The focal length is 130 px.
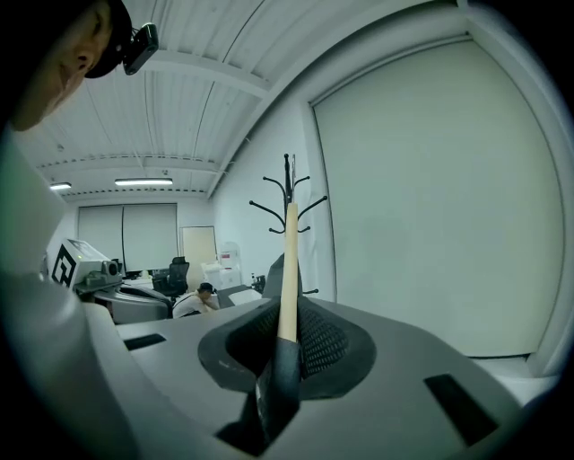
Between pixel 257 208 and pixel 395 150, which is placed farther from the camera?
pixel 257 208

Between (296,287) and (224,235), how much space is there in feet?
10.447

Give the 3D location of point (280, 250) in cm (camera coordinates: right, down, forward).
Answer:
(-7.2, 19.8, 128.6)

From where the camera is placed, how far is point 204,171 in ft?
7.825

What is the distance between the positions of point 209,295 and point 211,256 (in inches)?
97.25

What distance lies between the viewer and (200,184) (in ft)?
11.421

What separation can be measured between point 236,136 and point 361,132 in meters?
1.642

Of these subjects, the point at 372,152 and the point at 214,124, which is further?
the point at 214,124

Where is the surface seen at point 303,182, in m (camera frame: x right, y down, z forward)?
(0.117, -0.347, 0.974)

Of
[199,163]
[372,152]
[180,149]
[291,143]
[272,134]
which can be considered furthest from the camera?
[199,163]

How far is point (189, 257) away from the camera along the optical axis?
3454 mm

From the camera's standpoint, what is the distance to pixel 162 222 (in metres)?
3.386

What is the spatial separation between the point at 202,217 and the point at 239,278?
2906 millimetres

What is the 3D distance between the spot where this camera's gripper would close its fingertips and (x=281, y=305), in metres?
0.012

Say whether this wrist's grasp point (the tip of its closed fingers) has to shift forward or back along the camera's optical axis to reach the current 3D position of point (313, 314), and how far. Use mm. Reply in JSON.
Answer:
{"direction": "back", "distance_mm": 27}

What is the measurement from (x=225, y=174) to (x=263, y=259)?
2.241 m

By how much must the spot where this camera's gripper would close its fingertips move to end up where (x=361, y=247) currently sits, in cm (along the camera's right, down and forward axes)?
(49.9, 6.7, 72.5)

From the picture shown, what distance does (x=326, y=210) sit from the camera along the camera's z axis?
1.009m

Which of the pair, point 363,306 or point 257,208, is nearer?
point 363,306

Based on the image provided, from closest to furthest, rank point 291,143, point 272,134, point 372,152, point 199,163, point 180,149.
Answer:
point 372,152 → point 291,143 → point 272,134 → point 180,149 → point 199,163

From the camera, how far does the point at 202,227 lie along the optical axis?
12.413ft

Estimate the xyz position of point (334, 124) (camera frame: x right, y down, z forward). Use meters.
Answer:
(0.378, -0.859, 0.914)

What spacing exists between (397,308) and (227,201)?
9.748 feet

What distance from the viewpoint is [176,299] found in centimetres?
219.8

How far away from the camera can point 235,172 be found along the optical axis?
2206mm

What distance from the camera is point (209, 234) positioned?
12.704ft

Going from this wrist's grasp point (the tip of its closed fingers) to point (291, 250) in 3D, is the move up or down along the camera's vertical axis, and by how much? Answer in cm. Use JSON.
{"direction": "up", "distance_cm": 3.4}
